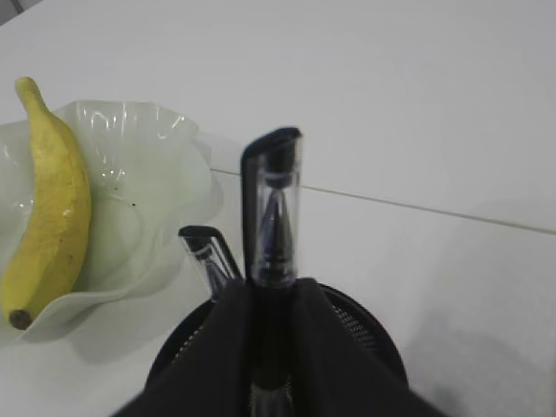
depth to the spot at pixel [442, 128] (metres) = 0.39
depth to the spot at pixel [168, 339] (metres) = 0.17
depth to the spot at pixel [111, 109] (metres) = 0.39
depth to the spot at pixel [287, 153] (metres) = 0.10
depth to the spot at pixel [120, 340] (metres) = 0.29
